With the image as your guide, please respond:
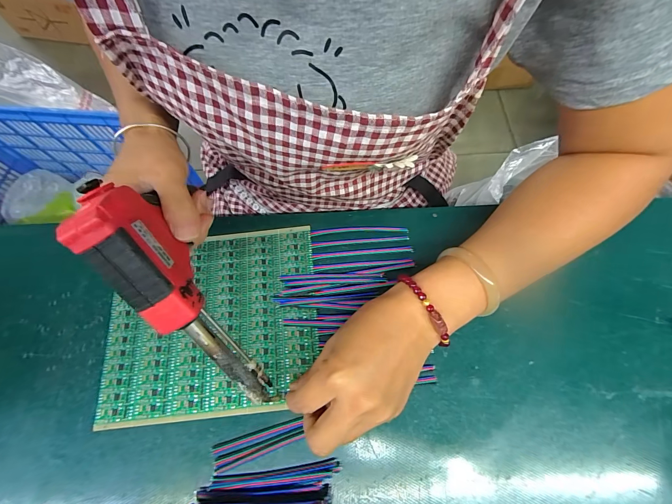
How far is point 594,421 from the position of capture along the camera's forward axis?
0.242 meters

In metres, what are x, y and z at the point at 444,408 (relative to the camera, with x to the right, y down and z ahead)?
(0.090, 0.131, 0.247)

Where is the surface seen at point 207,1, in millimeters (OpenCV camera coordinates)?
(-72, -140, 166)

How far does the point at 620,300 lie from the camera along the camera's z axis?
268 mm

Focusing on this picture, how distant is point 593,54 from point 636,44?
19 millimetres

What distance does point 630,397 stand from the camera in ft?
0.804

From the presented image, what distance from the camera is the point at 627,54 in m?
0.175

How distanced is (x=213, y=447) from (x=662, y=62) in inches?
15.92

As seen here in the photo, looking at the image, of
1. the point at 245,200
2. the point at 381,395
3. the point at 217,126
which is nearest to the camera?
the point at 381,395

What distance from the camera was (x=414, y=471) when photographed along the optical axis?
233 millimetres

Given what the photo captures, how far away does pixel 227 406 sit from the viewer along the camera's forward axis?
0.827ft

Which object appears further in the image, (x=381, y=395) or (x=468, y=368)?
(x=468, y=368)

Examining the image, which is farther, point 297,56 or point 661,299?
point 661,299

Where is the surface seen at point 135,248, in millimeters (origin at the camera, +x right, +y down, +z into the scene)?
(-110, -2, 162)

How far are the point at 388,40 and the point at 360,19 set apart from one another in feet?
0.060

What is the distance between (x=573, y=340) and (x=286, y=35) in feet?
1.068

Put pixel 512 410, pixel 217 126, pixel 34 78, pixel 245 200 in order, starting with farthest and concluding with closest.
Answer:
pixel 34 78 > pixel 245 200 > pixel 512 410 > pixel 217 126

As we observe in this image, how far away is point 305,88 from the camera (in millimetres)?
189

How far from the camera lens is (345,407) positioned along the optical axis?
187 mm

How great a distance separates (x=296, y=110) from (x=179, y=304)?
0.140m

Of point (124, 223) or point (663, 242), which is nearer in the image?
point (124, 223)

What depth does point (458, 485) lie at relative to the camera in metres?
0.230

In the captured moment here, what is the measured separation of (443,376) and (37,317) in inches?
14.99
